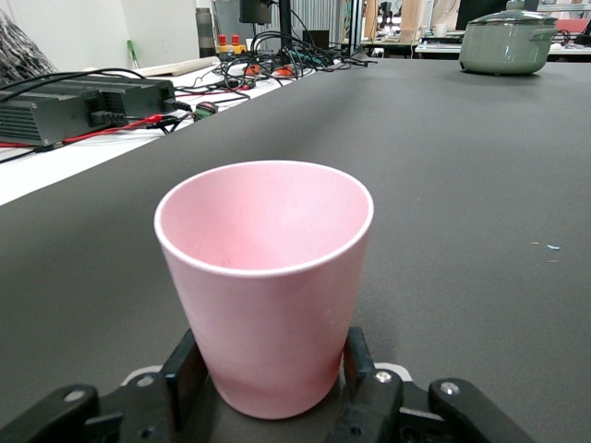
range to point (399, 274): 0.219 meters
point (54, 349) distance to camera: 0.169 meters
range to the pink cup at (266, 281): 0.091 meters
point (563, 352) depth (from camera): 0.165 meters
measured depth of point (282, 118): 0.577 meters
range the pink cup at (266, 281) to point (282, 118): 0.521 meters
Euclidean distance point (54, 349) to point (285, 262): 0.118 meters
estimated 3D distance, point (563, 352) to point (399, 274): 0.087 meters
